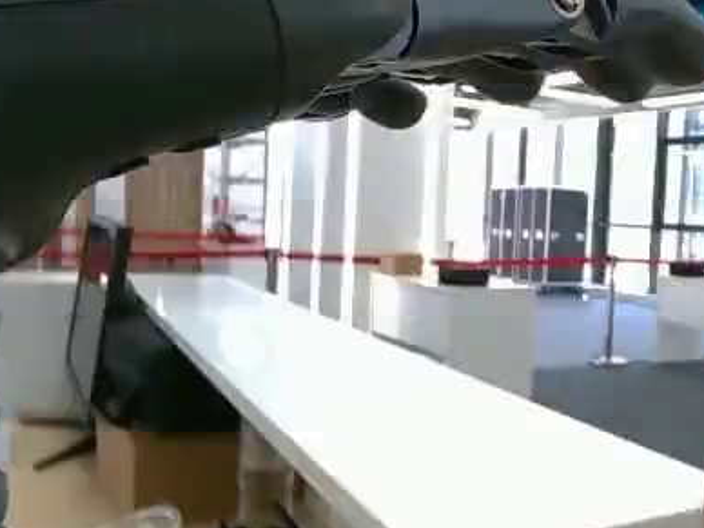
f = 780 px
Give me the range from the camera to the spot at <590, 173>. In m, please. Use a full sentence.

The spot at <590, 173> sits 4.99 meters from the camera.

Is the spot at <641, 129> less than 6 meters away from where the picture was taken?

Yes

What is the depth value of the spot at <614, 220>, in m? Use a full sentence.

The depth of the spot at <614, 220> is 4.96 meters.

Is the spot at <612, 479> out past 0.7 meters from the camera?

No

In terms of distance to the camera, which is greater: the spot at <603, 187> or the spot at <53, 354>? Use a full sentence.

As for the spot at <603, 187> and the spot at <53, 354>, the farther away is the spot at <603, 187>.

